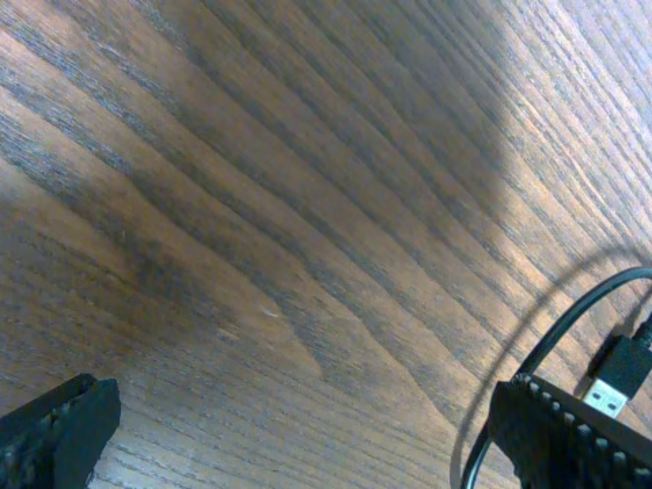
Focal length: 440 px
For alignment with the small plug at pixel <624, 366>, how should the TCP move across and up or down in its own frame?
127 millimetres right / 48 millimetres down
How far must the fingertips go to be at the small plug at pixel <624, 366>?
about 150 millimetres
